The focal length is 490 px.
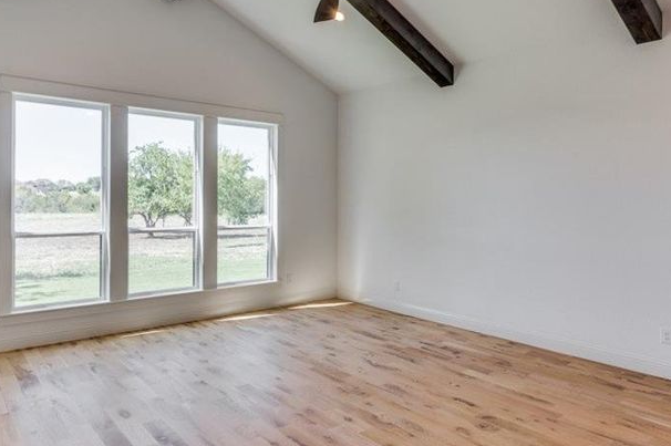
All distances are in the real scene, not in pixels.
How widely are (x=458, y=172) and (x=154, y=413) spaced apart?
3769mm

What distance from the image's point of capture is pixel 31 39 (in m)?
4.20

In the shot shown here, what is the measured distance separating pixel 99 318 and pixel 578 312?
4469 millimetres

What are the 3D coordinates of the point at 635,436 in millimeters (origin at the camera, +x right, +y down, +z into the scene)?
(1726, 1229, 3010)

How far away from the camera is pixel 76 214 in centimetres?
463

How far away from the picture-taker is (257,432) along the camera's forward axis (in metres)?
2.91

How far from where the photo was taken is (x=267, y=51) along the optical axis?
232 inches

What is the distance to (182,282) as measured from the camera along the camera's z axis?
5406 mm

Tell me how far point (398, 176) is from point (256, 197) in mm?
1766

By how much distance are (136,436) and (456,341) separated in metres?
3.08

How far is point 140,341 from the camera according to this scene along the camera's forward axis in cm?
458

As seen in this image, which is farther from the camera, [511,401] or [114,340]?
[114,340]

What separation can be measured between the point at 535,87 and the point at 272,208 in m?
3.26

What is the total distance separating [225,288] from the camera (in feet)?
18.6

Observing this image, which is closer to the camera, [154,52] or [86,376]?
[86,376]

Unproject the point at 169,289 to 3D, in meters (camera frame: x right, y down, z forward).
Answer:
(-1.82, 0.72, 5.30)

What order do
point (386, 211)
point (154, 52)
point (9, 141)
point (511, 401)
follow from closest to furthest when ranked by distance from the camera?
1. point (511, 401)
2. point (9, 141)
3. point (154, 52)
4. point (386, 211)

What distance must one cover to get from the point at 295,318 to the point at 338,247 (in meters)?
1.46

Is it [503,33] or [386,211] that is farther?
[386,211]

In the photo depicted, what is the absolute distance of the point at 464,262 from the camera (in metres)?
5.31

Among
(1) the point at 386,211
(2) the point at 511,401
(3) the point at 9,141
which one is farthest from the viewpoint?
(1) the point at 386,211

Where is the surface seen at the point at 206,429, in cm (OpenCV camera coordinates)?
(-77, 122, 292)

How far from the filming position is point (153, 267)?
515cm
